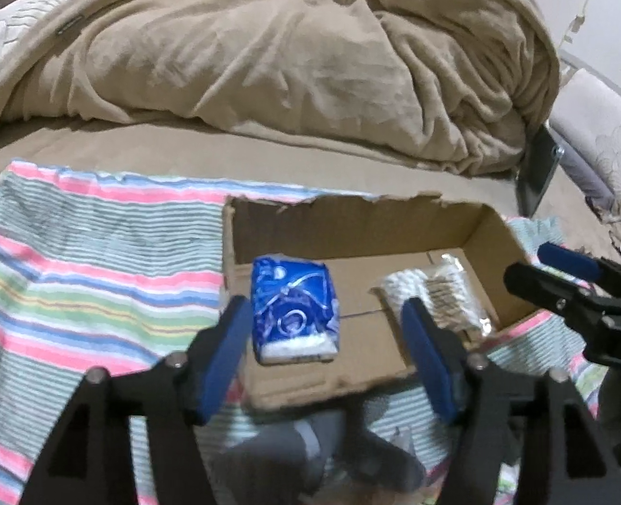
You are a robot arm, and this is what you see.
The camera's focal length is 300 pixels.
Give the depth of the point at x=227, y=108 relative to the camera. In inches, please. 14 in
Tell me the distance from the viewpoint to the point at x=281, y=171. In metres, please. 0.36 m
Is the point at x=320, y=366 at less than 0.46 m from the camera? Yes
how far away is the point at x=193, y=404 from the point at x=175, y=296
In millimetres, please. 157 mm
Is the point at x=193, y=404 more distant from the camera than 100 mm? No
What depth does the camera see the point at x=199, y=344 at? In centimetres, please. 9 cm
